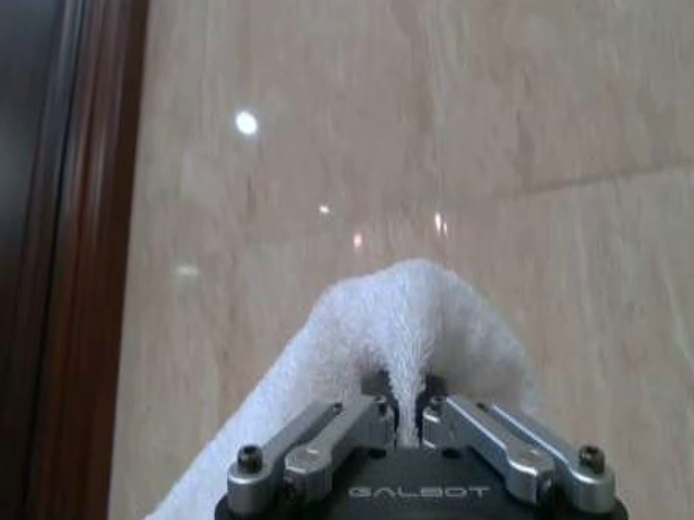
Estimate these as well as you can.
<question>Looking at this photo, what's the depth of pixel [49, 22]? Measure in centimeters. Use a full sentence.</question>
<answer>Seen from the camera, pixel [49, 22] lies at a depth of 65.5 centimeters.</answer>
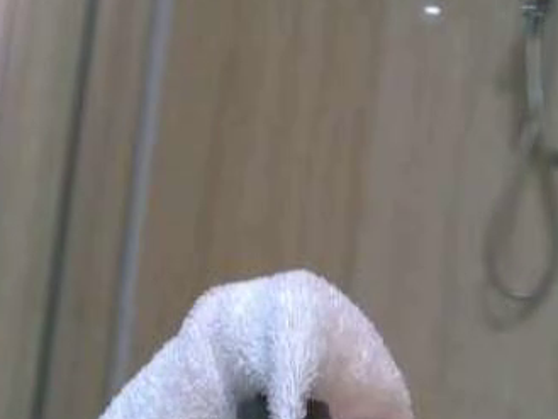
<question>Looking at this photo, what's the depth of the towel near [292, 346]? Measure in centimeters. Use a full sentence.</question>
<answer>Seen from the camera, the towel near [292, 346] lies at a depth of 19.7 centimeters.</answer>
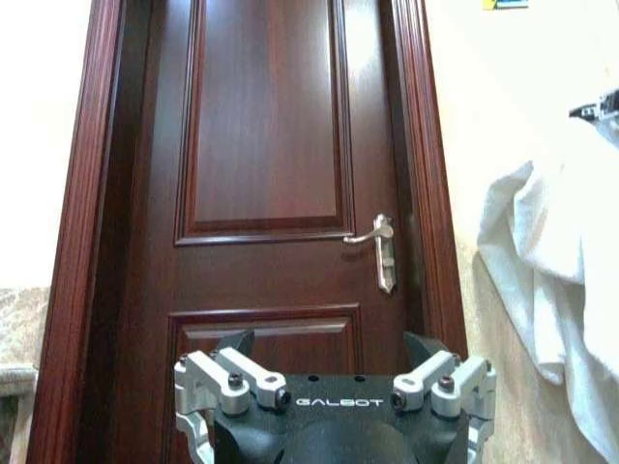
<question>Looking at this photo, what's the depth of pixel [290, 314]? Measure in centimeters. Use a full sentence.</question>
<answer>Seen from the camera, pixel [290, 314] lies at a depth of 73.5 centimeters.</answer>
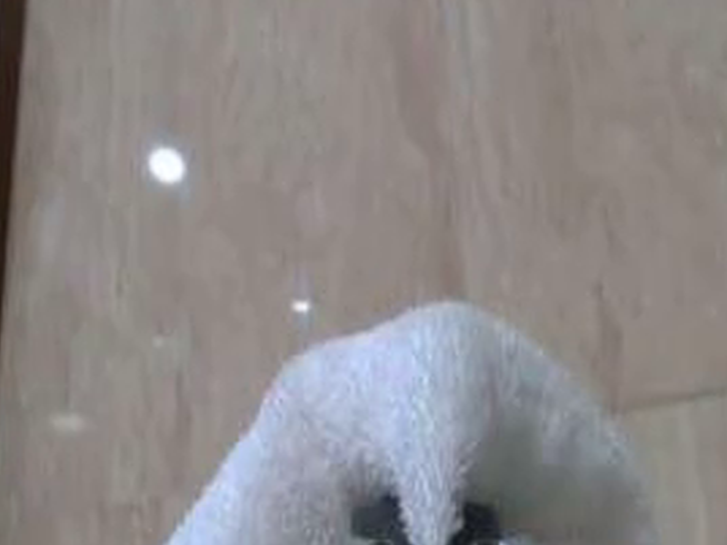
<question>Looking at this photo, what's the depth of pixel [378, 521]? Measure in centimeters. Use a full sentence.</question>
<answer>Seen from the camera, pixel [378, 521] lies at a depth of 19.6 centimeters.</answer>
